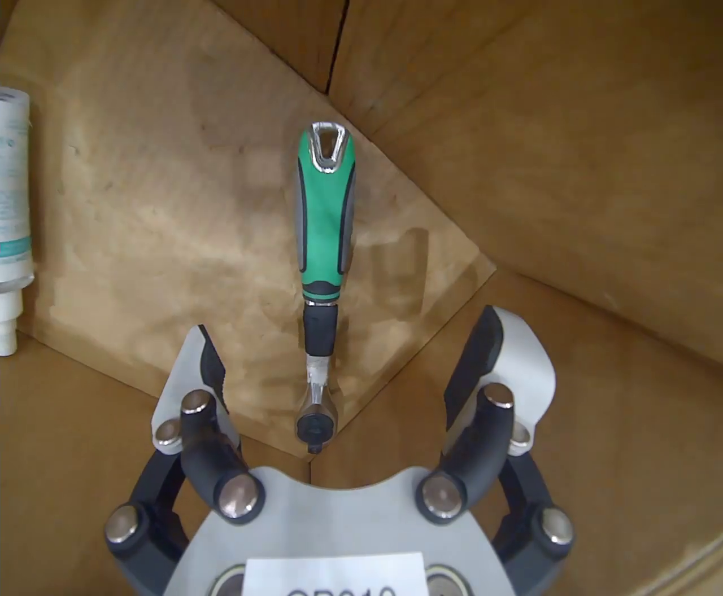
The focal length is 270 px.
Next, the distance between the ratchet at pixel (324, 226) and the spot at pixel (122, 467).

18.4 centimetres.

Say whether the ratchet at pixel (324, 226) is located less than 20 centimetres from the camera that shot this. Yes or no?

Yes.

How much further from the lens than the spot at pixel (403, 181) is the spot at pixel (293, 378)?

4.7 centimetres.

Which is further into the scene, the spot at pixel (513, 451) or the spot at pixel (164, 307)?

The spot at pixel (164, 307).

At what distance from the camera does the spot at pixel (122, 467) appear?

15.6 centimetres.

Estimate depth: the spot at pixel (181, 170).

14.1 centimetres.

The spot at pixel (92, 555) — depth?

11.8 centimetres.

